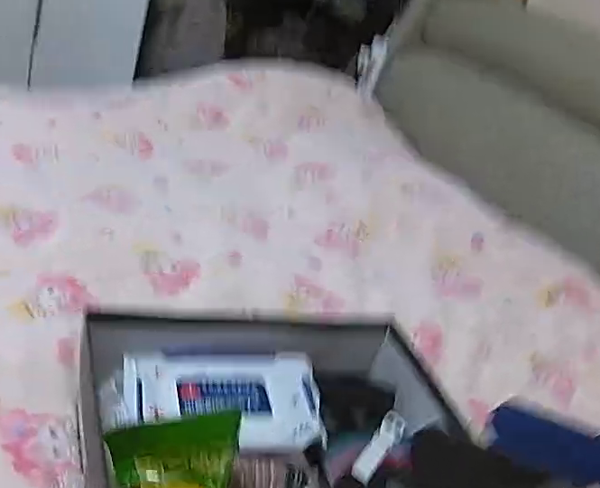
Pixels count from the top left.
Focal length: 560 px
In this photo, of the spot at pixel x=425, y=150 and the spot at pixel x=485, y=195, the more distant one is the spot at pixel x=425, y=150.
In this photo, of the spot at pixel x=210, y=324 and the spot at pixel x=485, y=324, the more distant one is the spot at pixel x=485, y=324.
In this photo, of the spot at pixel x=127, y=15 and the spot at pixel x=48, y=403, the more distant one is the spot at pixel x=127, y=15.
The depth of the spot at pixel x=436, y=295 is 746 mm.
